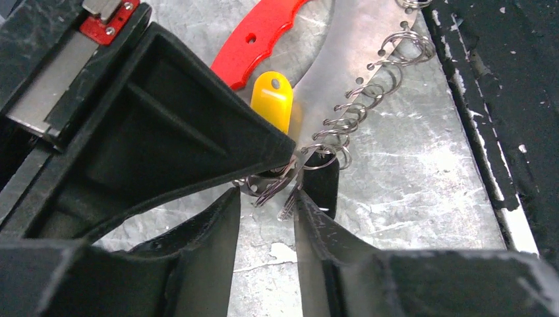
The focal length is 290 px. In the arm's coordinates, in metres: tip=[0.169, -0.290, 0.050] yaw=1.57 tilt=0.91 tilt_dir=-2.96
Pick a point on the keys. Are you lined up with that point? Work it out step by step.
Keys: at (287, 206)
Going straight down, the gripper lands at: (280, 188)
Error right in the picture ~ 0.003 m
Error up in the picture ~ -0.013 m
Picture right, in the arm's axes = (cos(yaw), sin(yaw)) = (cos(1.57), sin(1.57)) = (0.001, 1.000)
Picture up, in the arm's axes = (-sin(yaw), cos(yaw)) = (-1.000, 0.001)
Move = error right * picture right + error up * picture up = 0.003 * (0.001, 1.000) + (-0.013) * (-1.000, 0.001) = (0.013, 0.003) m
Target = tip + move = (0.169, -0.290) + (0.013, 0.003) = (0.182, -0.287) m
Distance to move = sqrt(0.013**2 + 0.003**2) = 0.013 m
Lined up (within 0.02 m)? 0.013 < 0.02, so yes
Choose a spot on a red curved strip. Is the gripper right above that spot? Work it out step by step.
Red curved strip: at (263, 33)
Going straight down, the gripper lands at: (280, 188)
Error right in the picture ~ -0.010 m
Error up in the picture ~ 0.097 m
Picture right, in the arm's axes = (cos(yaw), sin(yaw)) = (cos(1.57), sin(1.57)) = (0.001, 1.000)
Picture up, in the arm's axes = (-sin(yaw), cos(yaw)) = (-1.000, 0.001)
Move = error right * picture right + error up * picture up = -0.010 * (0.001, 1.000) + 0.097 * (-1.000, 0.001) = (-0.097, -0.010) m
Target = tip + move = (0.169, -0.290) + (-0.097, -0.010) = (0.072, -0.300) m
Distance to move = sqrt((-0.097)**2 + (-0.010)**2) = 0.098 m
Lined up (within 0.02 m)? 0.098 >= 0.02, so no
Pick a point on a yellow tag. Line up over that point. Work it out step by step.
Yellow tag: at (272, 99)
Going straight down, the gripper lands at: (280, 188)
Error right in the picture ~ 0.005 m (as if seen from straight overhead; perspective puts the point's pixel left of the landing spot)
Error up in the picture ~ 0.048 m
Picture right, in the arm's axes = (cos(yaw), sin(yaw)) = (cos(1.57), sin(1.57)) = (0.001, 1.000)
Picture up, in the arm's axes = (-sin(yaw), cos(yaw)) = (-1.000, 0.001)
Move = error right * picture right + error up * picture up = 0.005 * (0.001, 1.000) + 0.048 * (-1.000, 0.001) = (-0.048, 0.005) m
Target = tip + move = (0.169, -0.290) + (-0.048, 0.005) = (0.121, -0.285) m
Distance to move = sqrt((-0.048)**2 + 0.005**2) = 0.048 m
Lined up already (within 0.02 m)? 0.048 >= 0.02, so no
